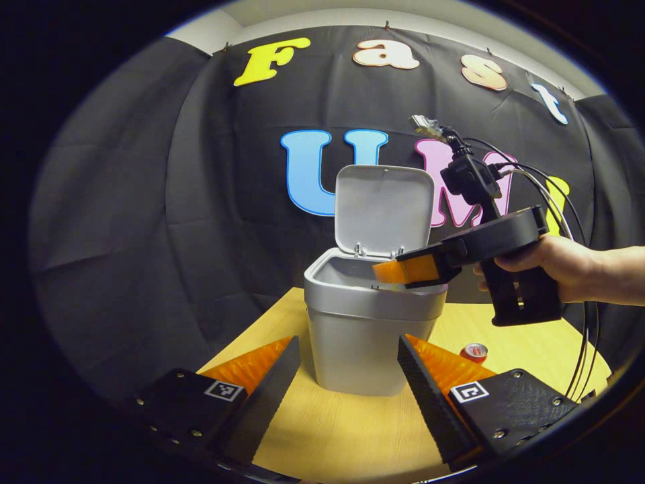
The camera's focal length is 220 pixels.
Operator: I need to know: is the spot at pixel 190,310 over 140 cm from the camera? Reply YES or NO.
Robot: NO.
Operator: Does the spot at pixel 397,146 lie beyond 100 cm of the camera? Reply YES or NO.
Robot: NO.
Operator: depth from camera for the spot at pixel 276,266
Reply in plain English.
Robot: Looking through the camera, the spot at pixel 276,266 is about 79.7 cm away.
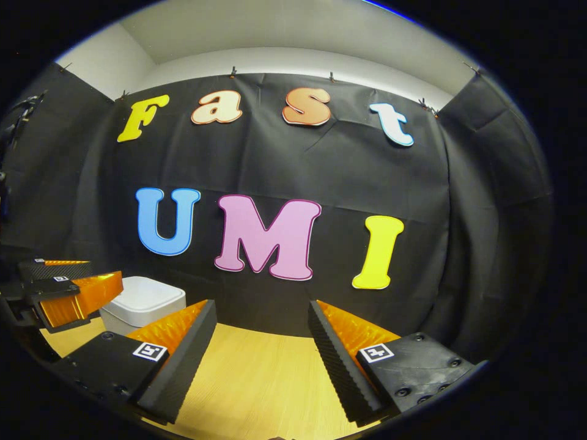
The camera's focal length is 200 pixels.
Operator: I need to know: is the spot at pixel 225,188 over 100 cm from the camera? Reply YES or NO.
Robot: NO.
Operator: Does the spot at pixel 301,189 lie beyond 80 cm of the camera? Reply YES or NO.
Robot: NO.
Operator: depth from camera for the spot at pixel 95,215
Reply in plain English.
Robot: Looking through the camera, the spot at pixel 95,215 is about 53.1 cm away.
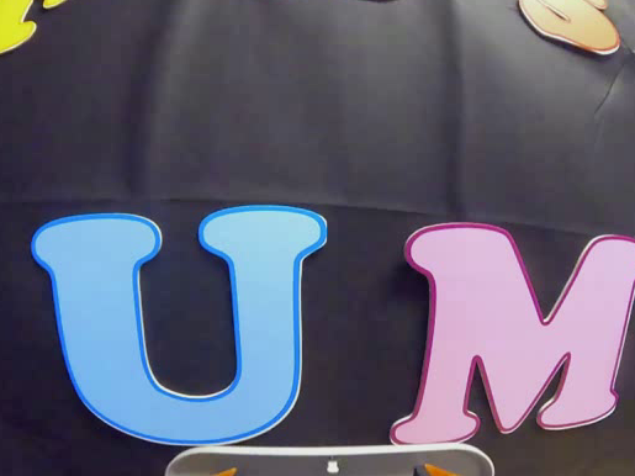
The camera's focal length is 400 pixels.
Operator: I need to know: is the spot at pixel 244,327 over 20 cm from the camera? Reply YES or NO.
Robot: YES.
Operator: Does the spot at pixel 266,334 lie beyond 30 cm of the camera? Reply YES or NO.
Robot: YES.
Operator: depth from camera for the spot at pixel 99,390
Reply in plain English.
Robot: Looking through the camera, the spot at pixel 99,390 is about 38.3 cm away.
